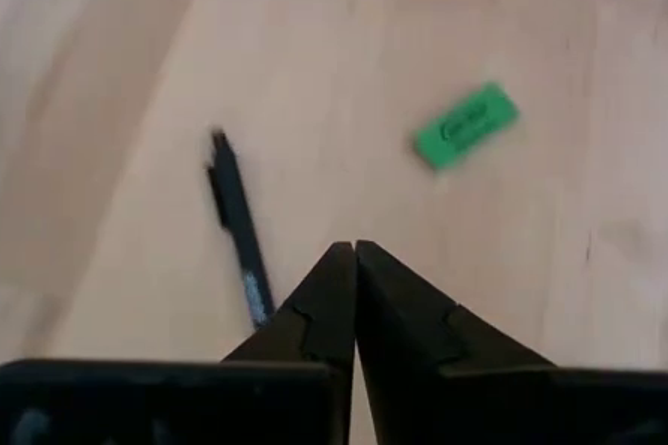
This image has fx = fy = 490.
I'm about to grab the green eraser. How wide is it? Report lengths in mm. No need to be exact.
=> 21 mm
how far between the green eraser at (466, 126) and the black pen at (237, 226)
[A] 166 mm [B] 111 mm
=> [B] 111 mm
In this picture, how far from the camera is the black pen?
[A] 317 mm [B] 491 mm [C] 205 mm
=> [C] 205 mm
